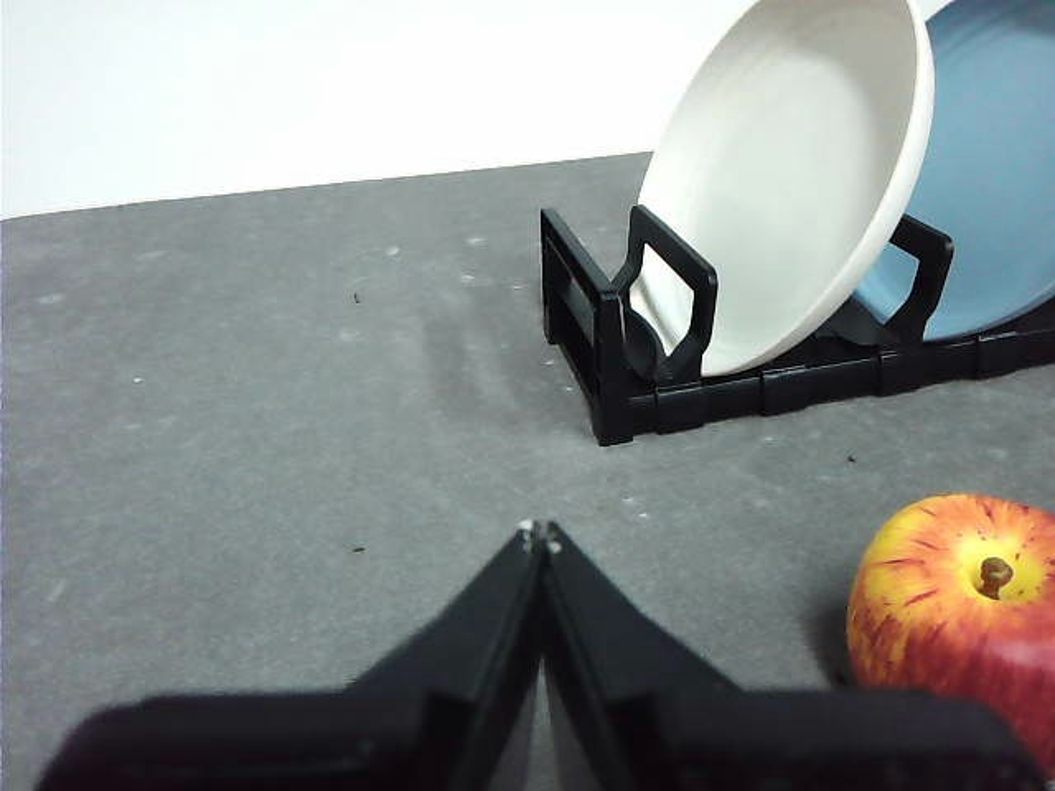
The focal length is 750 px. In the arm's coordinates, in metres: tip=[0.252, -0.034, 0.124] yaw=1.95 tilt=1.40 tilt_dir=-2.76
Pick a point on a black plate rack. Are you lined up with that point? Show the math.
Black plate rack: at (614, 355)
Going straight down, the gripper lands: below the picture
Gap right in the picture: about 0.031 m
Gap up in the picture: about 0.201 m
Picture right, in the arm's axes = (cos(yaw), sin(yaw)) = (cos(1.95), sin(1.95)) = (-0.370, 0.929)
Picture up, in the arm's axes = (-sin(yaw), cos(yaw)) = (-0.929, -0.370)
Move = gap right * picture right + gap up * picture up = 0.031 * (-0.370, 0.929) + 0.201 * (-0.929, -0.370) = (-0.198, -0.046) m
Target = tip + move = (0.252, -0.034) + (-0.198, -0.046) = (0.054, -0.080) m
Length of the move = sqrt((-0.198)^2 + (-0.046)^2) = 0.203 m
Lined up (within 0.02 m)? 0.203 >= 0.02, so no
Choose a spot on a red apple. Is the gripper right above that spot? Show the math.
Red apple: at (965, 595)
Going straight down, the gripper lands: below the picture
Gap right in the picture: about 0.106 m
Gap up in the picture: about 0.039 m
Picture right, in the arm's axes = (cos(yaw), sin(yaw)) = (cos(1.95), sin(1.95)) = (-0.370, 0.929)
Picture up, in the arm's axes = (-sin(yaw), cos(yaw)) = (-0.929, -0.370)
Move = gap right * picture right + gap up * picture up = 0.106 * (-0.370, 0.929) + 0.039 * (-0.929, -0.370) = (-0.075, 0.084) m
Target = tip + move = (0.252, -0.034) + (-0.075, 0.084) = (0.177, 0.050) m
Length of the move = sqrt((-0.075)^2 + 0.084^2) = 0.113 m
Lined up (within 0.02 m)? 0.113 >= 0.02, so no
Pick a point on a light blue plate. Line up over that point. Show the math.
Light blue plate: at (989, 163)
Going straight down, the gripper lands: below the picture
Gap right in the picture: about 0.238 m
Gap up in the picture: about 0.305 m
Picture right, in the arm's axes = (cos(yaw), sin(yaw)) = (cos(1.95), sin(1.95)) = (-0.370, 0.929)
Picture up, in the arm's axes = (-sin(yaw), cos(yaw)) = (-0.929, -0.370)
Move = gap right * picture right + gap up * picture up = 0.238 * (-0.370, 0.929) + 0.305 * (-0.929, -0.370) = (-0.371, 0.108) m
Target = tip + move = (0.252, -0.034) + (-0.371, 0.108) = (-0.119, 0.074) m
Length of the move = sqrt((-0.371)^2 + 0.108^2) = 0.386 m
Lined up to begin with (within 0.02 m)? 0.386 >= 0.02, so no
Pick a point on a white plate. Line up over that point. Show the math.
White plate: at (787, 175)
Going straight down, the gripper lands: below the picture
Gap right in the picture: about 0.124 m
Gap up in the picture: about 0.282 m
Picture right, in the arm's axes = (cos(yaw), sin(yaw)) = (cos(1.95), sin(1.95)) = (-0.370, 0.929)
Picture up, in the arm's axes = (-sin(yaw), cos(yaw)) = (-0.929, -0.370)
Move = gap right * picture right + gap up * picture up = 0.124 * (-0.370, 0.929) + 0.282 * (-0.929, -0.370) = (-0.308, 0.011) m
Target = tip + move = (0.252, -0.034) + (-0.308, 0.011) = (-0.056, -0.023) m
Length of the move = sqrt((-0.308)^2 + 0.011^2) = 0.308 m
Lined up to begin with (within 0.02 m)? 0.308 >= 0.02, so no
